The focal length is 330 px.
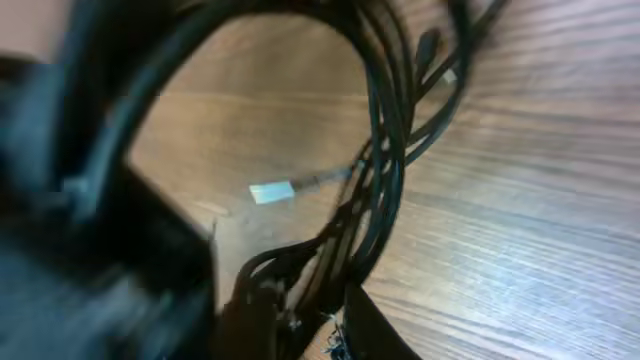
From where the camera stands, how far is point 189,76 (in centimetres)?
42.9

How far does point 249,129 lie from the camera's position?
0.375 m

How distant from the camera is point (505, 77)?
19.3 cm

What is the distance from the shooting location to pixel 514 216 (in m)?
0.212

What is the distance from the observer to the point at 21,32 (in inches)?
23.76

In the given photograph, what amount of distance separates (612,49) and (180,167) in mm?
519

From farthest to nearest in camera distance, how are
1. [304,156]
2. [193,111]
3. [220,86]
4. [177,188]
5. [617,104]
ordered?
[177,188]
[193,111]
[220,86]
[304,156]
[617,104]

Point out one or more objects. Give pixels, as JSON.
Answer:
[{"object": "small metal-tipped plug", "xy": [270, 192]}]

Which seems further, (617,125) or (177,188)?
(177,188)

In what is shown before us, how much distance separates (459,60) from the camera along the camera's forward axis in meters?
0.207

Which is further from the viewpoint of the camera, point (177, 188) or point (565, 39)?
point (177, 188)

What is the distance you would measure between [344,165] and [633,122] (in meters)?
0.190

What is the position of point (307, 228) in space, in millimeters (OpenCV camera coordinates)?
(-10, 55, 356)

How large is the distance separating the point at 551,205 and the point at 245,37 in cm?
30.5

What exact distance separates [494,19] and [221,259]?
475 mm

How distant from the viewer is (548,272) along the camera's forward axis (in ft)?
0.681

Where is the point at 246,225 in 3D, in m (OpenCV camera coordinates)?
(-0.095, 0.064, 0.438)

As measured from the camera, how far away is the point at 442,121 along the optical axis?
22.5cm
